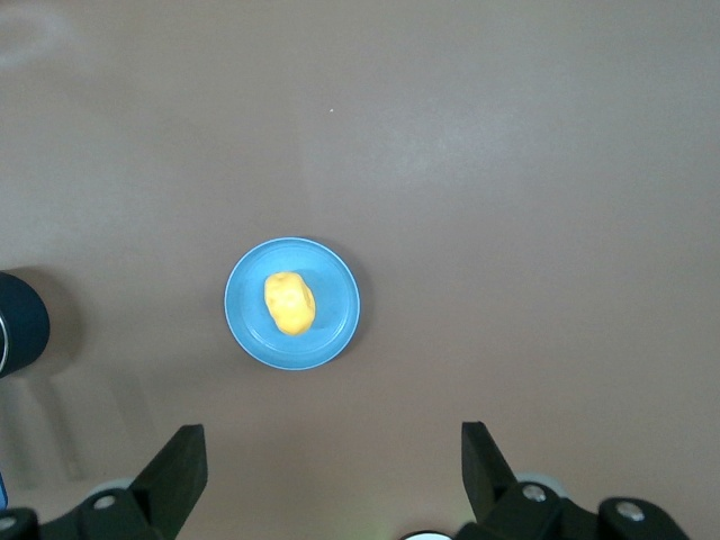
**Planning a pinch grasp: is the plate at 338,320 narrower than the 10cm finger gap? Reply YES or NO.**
NO

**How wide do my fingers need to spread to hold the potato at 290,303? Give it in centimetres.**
roughly 6.4cm

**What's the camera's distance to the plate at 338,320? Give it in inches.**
roughly 25.2in

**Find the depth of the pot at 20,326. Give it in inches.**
roughly 23.9in

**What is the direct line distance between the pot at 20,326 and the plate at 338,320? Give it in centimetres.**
roughly 44.6cm

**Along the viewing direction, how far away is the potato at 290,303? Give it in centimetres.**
roughly 58.8cm

